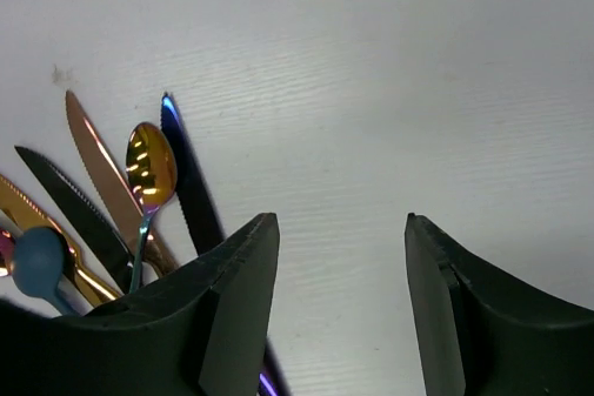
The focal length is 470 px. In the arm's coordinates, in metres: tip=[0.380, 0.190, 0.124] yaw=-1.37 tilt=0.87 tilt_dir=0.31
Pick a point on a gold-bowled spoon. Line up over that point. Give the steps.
Gold-bowled spoon: pixel (152, 166)
Spot straight below the gripper: (369, 197)
Error right in the picture: about -0.125 m
Error up in the picture: about 0.018 m
Picture right, in the arm's axes = (cos(yaw), sin(yaw)) = (cos(-1.37), sin(-1.37)) = (0.199, -0.980)
Picture up, in the arm's axes = (-sin(yaw), cos(yaw)) = (0.980, 0.199)
Move = error right * picture right + error up * picture up = -0.125 * (0.199, -0.980) + 0.018 * (0.980, 0.199) = (-0.007, 0.126) m
New position = tip + move = (0.380, 0.190) + (-0.007, 0.126) = (0.373, 0.316) m
Distance to move = sqrt((-0.007)^2 + 0.126^2) = 0.126 m
Lined up before the move (within 0.02 m)? 0.126 >= 0.02, so no
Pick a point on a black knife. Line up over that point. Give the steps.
Black knife: pixel (71, 206)
Spot straight below the gripper: (369, 197)
Error right in the picture: about -0.186 m
Error up in the picture: about -0.006 m
Picture right, in the arm's axes = (cos(yaw), sin(yaw)) = (cos(-1.37), sin(-1.37)) = (0.199, -0.980)
Picture up, in the arm's axes = (-sin(yaw), cos(yaw)) = (0.980, 0.199)
Move = error right * picture right + error up * picture up = -0.186 * (0.199, -0.980) + (-0.006) * (0.980, 0.199) = (-0.043, 0.181) m
New position = tip + move = (0.380, 0.190) + (-0.043, 0.181) = (0.337, 0.371) m
Distance to move = sqrt((-0.043)^2 + 0.181^2) = 0.186 m
Lined up before the move (within 0.02 m)? 0.186 >= 0.02, so no
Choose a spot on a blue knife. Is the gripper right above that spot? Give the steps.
Blue knife: pixel (191, 188)
Spot straight below the gripper: (369, 197)
Error right in the picture: about -0.106 m
Error up in the picture: about 0.005 m
Picture right, in the arm's axes = (cos(yaw), sin(yaw)) = (cos(-1.37), sin(-1.37)) = (0.199, -0.980)
Picture up, in the arm's axes = (-sin(yaw), cos(yaw)) = (0.980, 0.199)
Move = error right * picture right + error up * picture up = -0.106 * (0.199, -0.980) + 0.005 * (0.980, 0.199) = (-0.016, 0.105) m
New position = tip + move = (0.380, 0.190) + (-0.016, 0.105) = (0.364, 0.295) m
Distance to move = sqrt((-0.016)^2 + 0.105^2) = 0.106 m
Lined up (within 0.02 m)? 0.106 >= 0.02, so no
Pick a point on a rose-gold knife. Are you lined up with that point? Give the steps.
Rose-gold knife: pixel (99, 153)
Spot straight below the gripper: (369, 197)
Error right in the picture: about -0.168 m
Error up in the picture: about 0.027 m
Picture right, in the arm's axes = (cos(yaw), sin(yaw)) = (cos(-1.37), sin(-1.37)) = (0.199, -0.980)
Picture up, in the arm's axes = (-sin(yaw), cos(yaw)) = (0.980, 0.199)
Move = error right * picture right + error up * picture up = -0.168 * (0.199, -0.980) + 0.027 * (0.980, 0.199) = (-0.007, 0.170) m
New position = tip + move = (0.380, 0.190) + (-0.007, 0.170) = (0.373, 0.360) m
Distance to move = sqrt((-0.007)^2 + 0.170^2) = 0.170 m
Lined up (within 0.02 m)? 0.170 >= 0.02, so no
